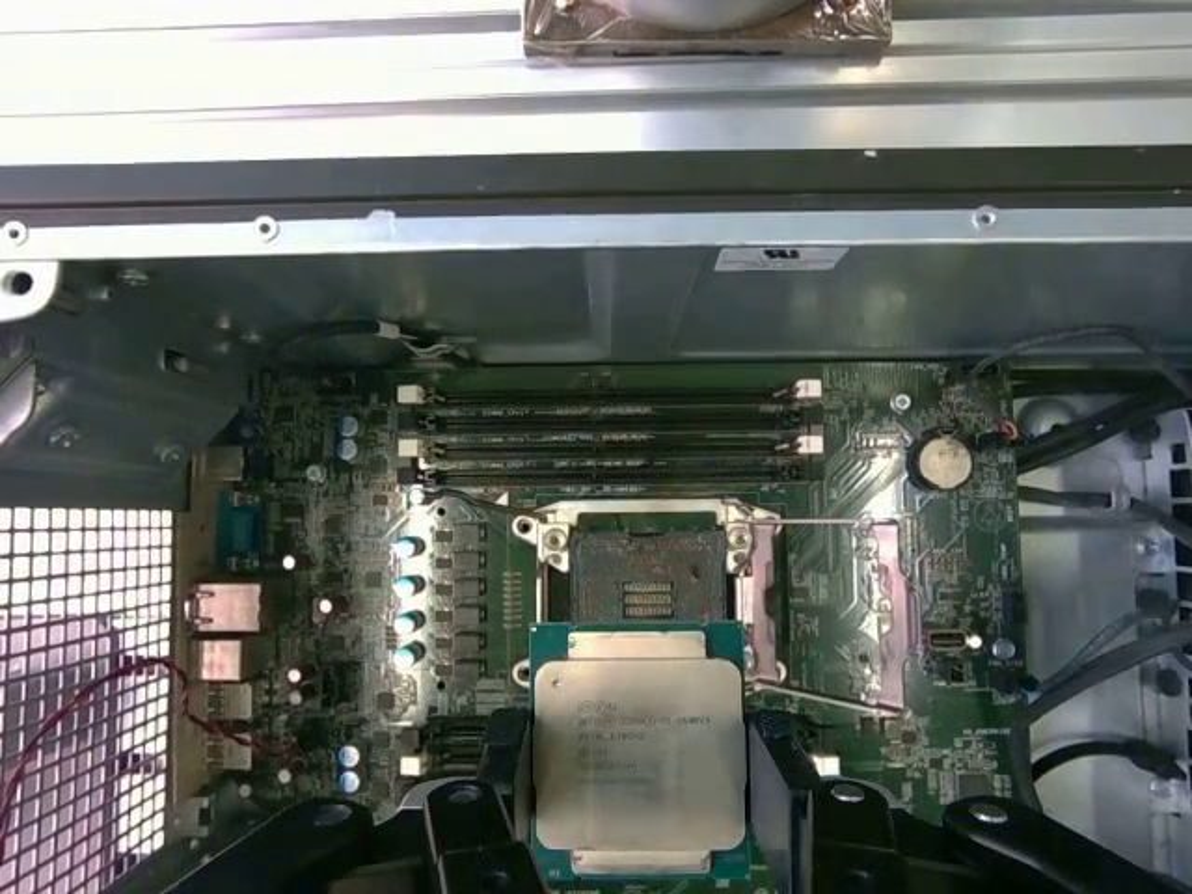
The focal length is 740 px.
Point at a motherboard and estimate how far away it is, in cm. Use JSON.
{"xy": [419, 522], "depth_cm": 28.5}
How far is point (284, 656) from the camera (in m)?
0.281
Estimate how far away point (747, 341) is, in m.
0.264
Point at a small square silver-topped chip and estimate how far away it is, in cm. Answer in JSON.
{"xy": [639, 740], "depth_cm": 15.1}
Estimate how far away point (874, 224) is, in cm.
14.0
